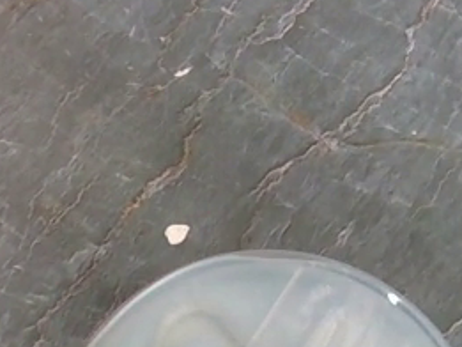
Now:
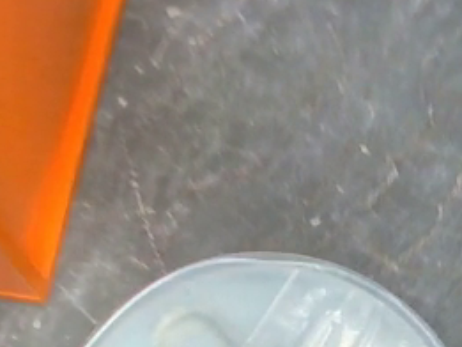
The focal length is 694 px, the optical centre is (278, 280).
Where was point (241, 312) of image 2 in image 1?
moved
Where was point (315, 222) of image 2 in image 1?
[183, 72]
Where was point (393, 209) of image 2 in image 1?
[326, 40]
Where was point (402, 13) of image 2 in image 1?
out of view
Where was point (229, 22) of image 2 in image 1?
out of view
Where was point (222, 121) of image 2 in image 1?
out of view
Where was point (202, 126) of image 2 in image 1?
out of view
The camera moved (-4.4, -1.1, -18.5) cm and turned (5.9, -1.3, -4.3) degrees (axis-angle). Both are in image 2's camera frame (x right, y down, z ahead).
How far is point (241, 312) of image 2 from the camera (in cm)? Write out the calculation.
In image 1: it moved, so can't triangulate
Estimated depth ≈ 11.9 cm
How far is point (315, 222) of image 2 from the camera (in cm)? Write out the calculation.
In image 1: (183, 72)
Lens distortion: small
Without the rotation = (183, 72) rotated by (-5.9, 1.3, 4.3) degrees = (214, 142)
Parallax in x = 214 - 315 = -101 px
Pixels from centre = 214 - 278 = -64 px
Depth = (focal length * move right - pixels from centre * move ahead) / parallax = (694 * (-4.4) - (-64) * (-18.5)) / (-101) = (-3053.6 - 1184) / (-101) = -4237.6 / (-101) = 42.0 cm
